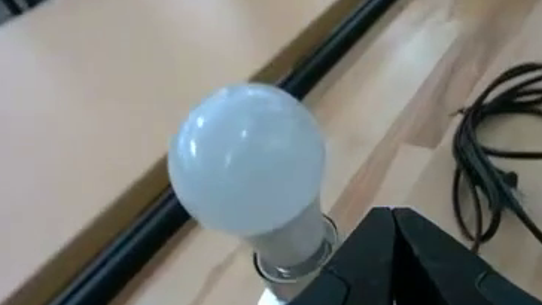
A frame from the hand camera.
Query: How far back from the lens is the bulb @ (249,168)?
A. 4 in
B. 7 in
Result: B
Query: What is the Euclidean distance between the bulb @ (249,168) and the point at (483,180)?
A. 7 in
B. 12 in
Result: A
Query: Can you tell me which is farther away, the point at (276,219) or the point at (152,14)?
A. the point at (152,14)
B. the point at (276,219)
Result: A
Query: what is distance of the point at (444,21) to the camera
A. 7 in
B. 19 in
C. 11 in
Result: B
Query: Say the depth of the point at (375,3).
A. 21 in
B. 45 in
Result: A
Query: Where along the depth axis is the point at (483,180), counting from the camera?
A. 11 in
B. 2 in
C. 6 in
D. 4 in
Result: A
